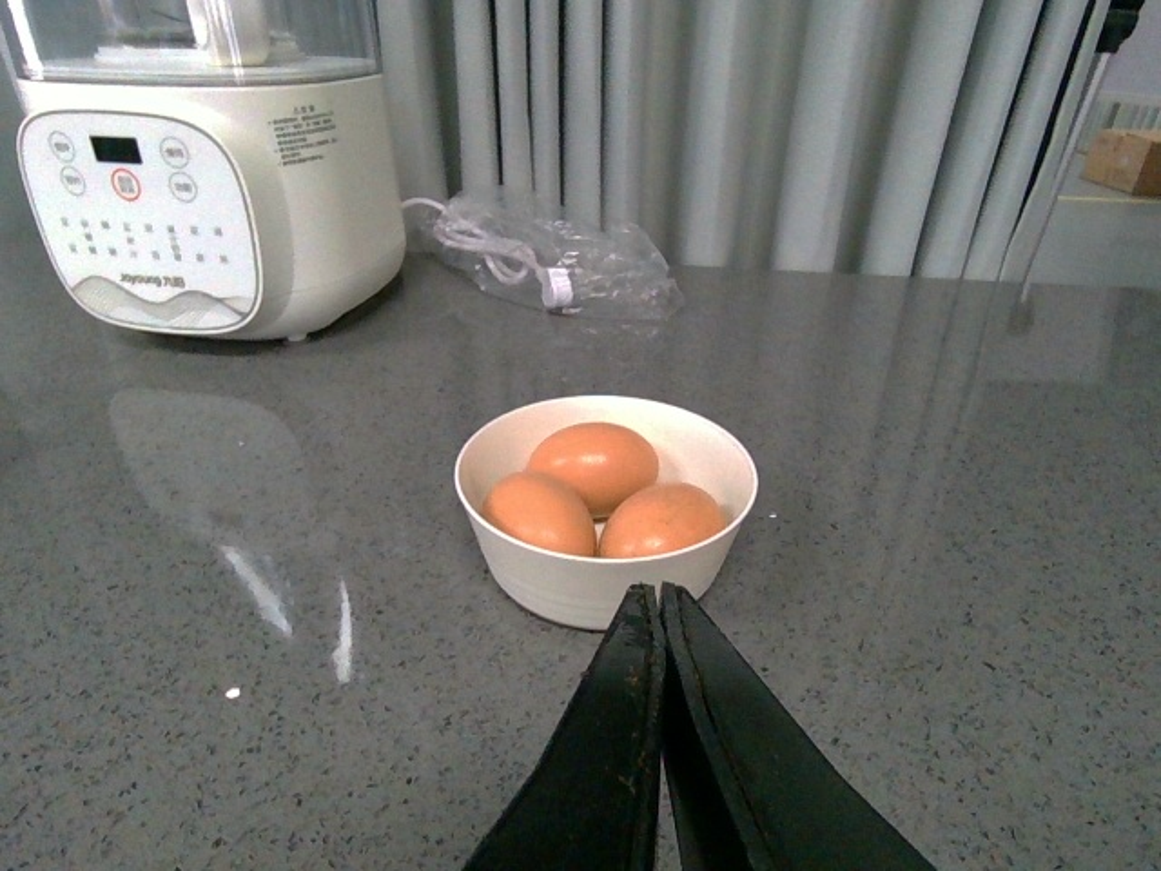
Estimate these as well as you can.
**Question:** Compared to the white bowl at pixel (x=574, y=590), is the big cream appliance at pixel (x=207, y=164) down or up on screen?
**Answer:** up

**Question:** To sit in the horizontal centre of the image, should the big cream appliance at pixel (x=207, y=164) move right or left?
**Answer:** right

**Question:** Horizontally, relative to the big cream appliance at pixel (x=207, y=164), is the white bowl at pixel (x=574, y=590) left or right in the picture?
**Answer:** right

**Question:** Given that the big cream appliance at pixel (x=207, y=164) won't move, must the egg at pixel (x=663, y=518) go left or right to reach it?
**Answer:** left

